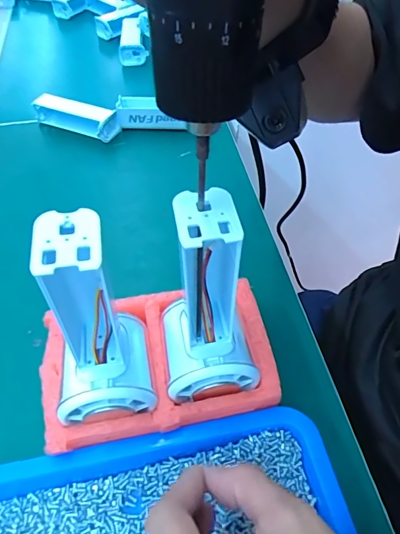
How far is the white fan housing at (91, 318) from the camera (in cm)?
19.9
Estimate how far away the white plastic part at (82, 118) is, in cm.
47.9
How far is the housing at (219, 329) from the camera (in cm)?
21.0
